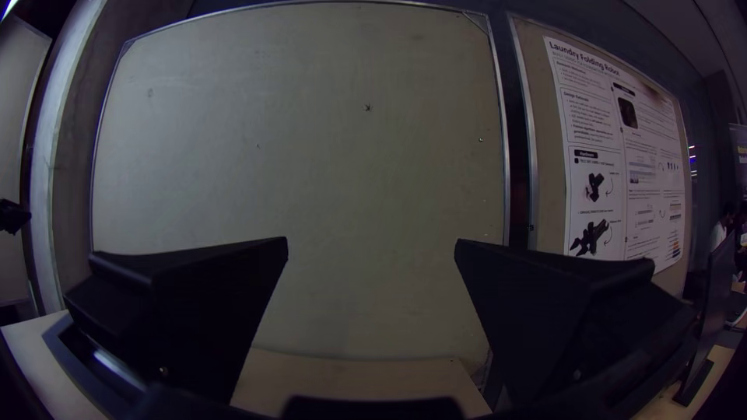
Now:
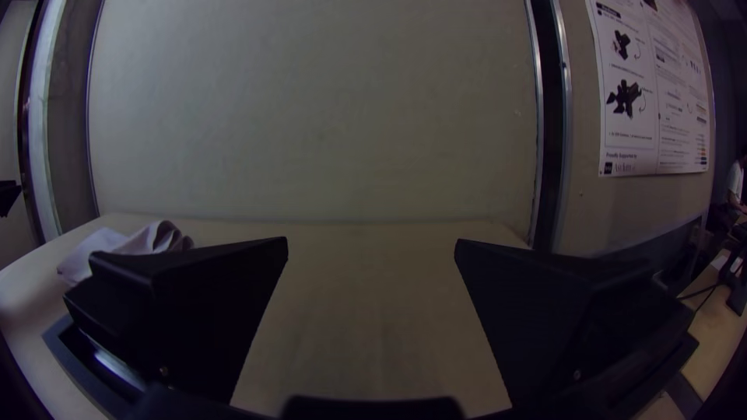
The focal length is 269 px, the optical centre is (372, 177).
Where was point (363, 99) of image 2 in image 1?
[350, 267]
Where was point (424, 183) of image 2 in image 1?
[396, 332]
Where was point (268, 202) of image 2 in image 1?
[266, 333]
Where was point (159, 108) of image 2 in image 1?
[166, 227]
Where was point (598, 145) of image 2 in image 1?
hidden
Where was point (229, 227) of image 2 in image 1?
hidden
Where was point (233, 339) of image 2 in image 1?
on the gripper
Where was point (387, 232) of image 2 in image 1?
[364, 370]
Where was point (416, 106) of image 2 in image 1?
[394, 274]
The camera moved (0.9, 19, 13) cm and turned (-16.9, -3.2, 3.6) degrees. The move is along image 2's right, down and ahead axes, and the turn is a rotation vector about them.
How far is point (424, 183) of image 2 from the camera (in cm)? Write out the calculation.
Same point in image 1: (396, 332)
Lens distortion: too large to triangulate
Depth ~ 56.1 cm
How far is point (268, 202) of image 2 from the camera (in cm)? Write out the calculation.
Same point in image 1: (266, 333)
Lens distortion: too large to triangulate
Depth ~ 58.6 cm
